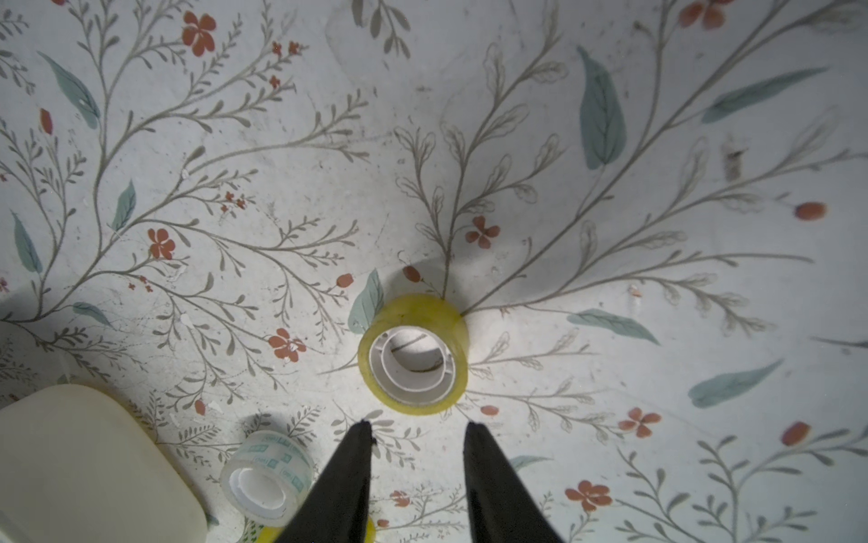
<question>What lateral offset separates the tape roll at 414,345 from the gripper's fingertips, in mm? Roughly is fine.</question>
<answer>4 left</answer>
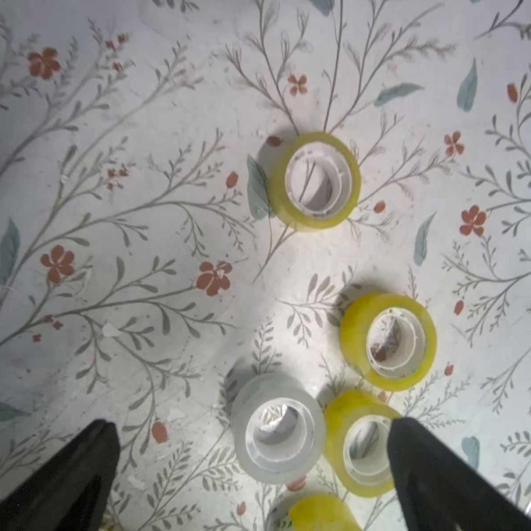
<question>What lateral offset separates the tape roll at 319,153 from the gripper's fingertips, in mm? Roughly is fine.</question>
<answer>37 right</answer>
